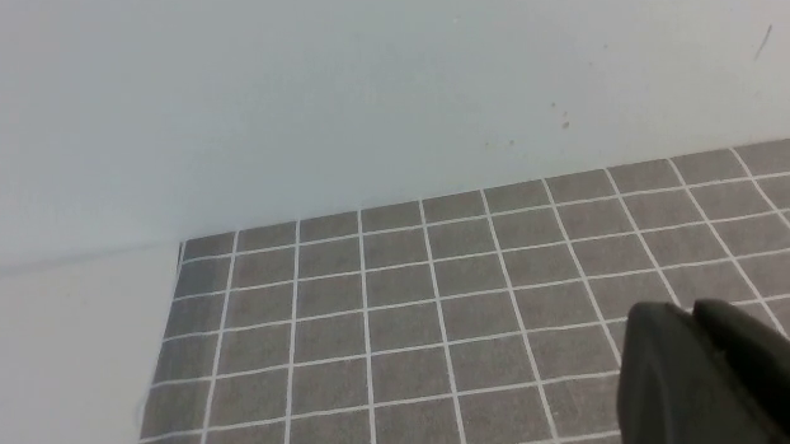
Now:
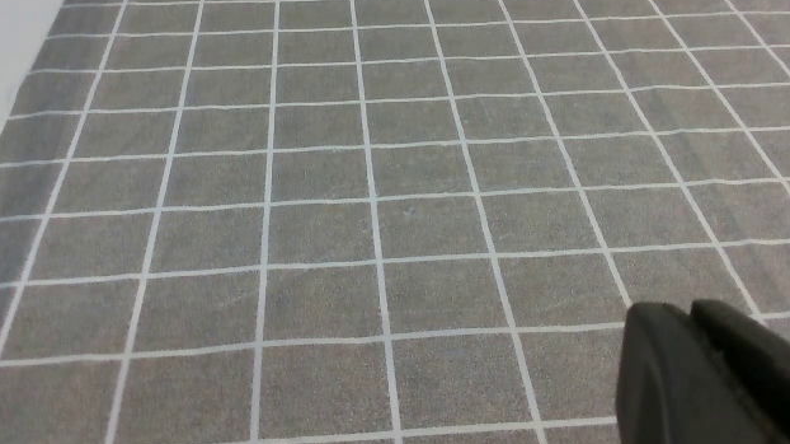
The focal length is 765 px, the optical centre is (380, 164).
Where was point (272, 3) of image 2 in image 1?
[358, 273]
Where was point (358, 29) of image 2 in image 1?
[441, 299]
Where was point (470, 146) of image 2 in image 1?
[563, 442]
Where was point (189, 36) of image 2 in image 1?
[288, 322]
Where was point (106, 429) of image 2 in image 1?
out of view
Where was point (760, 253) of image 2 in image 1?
out of view
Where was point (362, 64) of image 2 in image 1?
[449, 343]
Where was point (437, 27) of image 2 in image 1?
[514, 289]
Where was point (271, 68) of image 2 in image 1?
[365, 354]
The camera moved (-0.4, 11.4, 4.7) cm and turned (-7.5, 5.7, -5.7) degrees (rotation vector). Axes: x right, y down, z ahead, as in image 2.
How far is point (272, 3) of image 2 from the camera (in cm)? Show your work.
Same point in image 1: (358, 273)
Lens distortion: small
Corrected for the turn = (358, 273) rotated by (7.5, -5.7, 5.7) degrees = (276, 166)
Parallax in y = 166 - 3 = 163 px
Pixels from centre = 166 - 164 = 2 px
Depth = (focal length * move down - pixels from centre * move ahead) / parallax = (765 * 11.4 - 2 * 4.7) / 163 = (8721 - 9.4) / 163 = 8711.6 / 163 = 53.4 cm
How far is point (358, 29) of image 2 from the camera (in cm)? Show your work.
Same point in image 1: (441, 299)
Lens distortion: small
Corrected for the turn = (441, 299) rotated by (7.5, -5.7, 5.7) degrees = (356, 199)
Parallax in y = 199 - 29 = 170 px
Pixels from centre = 199 - 164 = 35 px
Depth = (focal length * move down - pixels from centre * move ahead) / parallax = (765 * 11.4 - 35 * 4.7) / 170 = (8721 - 164.5) / 170 = 8556.5 / 170 = 50.3 cm
